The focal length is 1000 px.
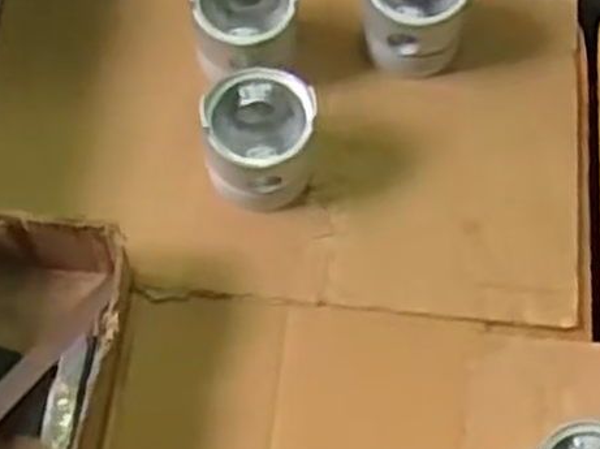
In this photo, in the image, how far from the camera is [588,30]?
88.1cm

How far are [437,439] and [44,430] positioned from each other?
0.951 feet

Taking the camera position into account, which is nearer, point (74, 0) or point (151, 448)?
point (151, 448)

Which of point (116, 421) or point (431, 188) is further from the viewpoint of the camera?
point (431, 188)

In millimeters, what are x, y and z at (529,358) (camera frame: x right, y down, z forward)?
(173, 101, 756)

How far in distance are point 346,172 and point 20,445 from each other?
33.2 centimetres

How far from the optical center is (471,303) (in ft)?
2.515

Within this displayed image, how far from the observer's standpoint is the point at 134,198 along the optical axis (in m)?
0.807

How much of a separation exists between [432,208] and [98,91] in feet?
0.970

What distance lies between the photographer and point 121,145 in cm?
82.7

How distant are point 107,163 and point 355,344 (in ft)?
0.829

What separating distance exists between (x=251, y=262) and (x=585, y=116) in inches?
12.06

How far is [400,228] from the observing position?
2.620ft

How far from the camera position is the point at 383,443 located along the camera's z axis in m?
0.736

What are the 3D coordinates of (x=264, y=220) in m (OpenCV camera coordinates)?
(-0.028, -0.003, 0.800)

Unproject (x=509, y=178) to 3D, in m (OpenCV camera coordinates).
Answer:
(0.170, -0.037, 0.819)

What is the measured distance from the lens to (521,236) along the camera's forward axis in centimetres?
79.8

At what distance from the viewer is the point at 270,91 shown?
76.9 cm

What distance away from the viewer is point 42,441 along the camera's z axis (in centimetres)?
72.2

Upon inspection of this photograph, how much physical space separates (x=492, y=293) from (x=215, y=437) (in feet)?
0.783

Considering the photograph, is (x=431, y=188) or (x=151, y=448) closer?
(x=151, y=448)
